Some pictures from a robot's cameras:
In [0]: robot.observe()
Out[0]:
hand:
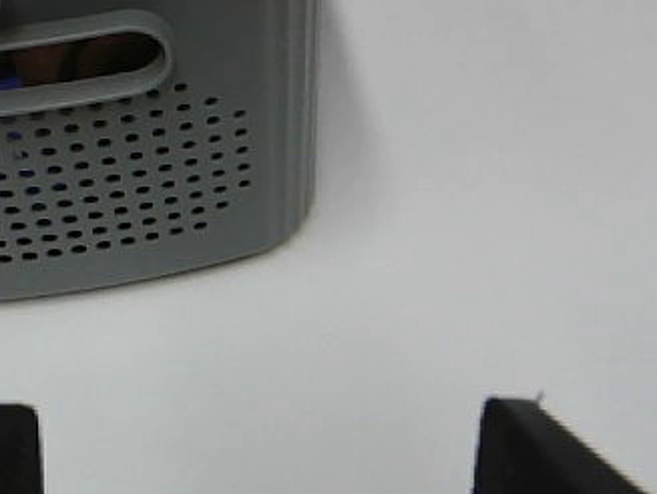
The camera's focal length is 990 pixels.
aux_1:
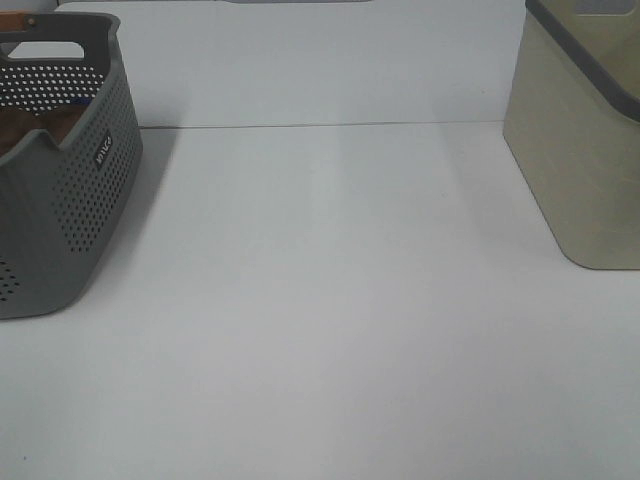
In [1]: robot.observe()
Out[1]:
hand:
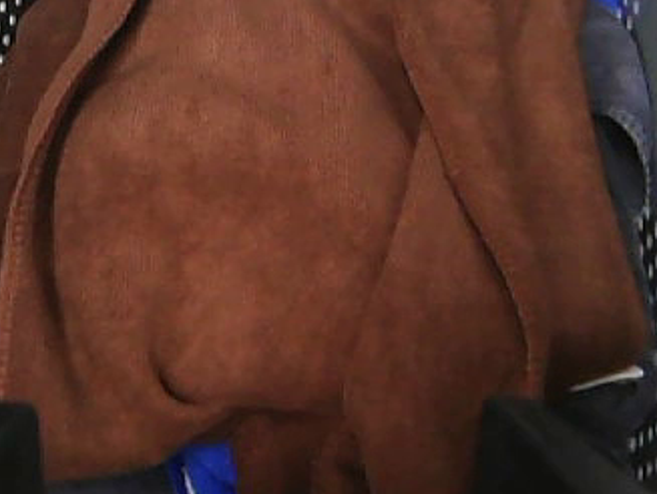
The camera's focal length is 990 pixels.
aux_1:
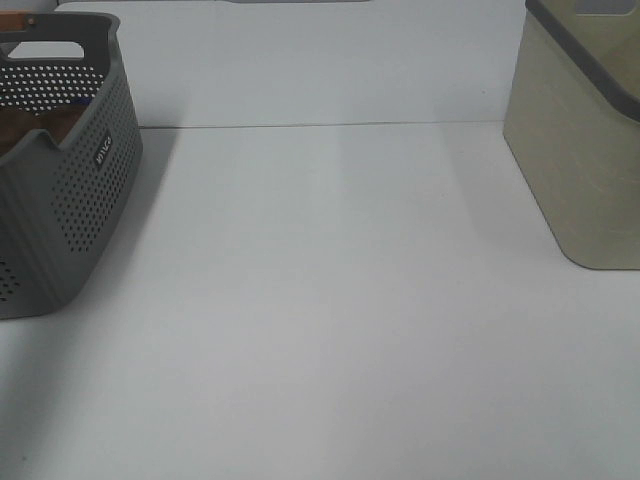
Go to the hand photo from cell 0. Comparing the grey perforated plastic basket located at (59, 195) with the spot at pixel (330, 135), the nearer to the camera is the grey perforated plastic basket located at (59, 195).
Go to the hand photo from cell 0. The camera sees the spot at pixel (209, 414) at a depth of 40.0 cm.
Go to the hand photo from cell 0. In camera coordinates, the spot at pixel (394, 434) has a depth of 39.6 cm.
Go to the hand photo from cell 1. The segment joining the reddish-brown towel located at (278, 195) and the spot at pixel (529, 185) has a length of 7.7 cm.
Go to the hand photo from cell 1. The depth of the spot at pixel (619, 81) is 33.3 cm.
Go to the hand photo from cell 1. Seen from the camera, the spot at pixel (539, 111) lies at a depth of 32.2 cm.
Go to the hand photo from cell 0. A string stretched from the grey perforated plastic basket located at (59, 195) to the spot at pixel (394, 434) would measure 16.1 cm.
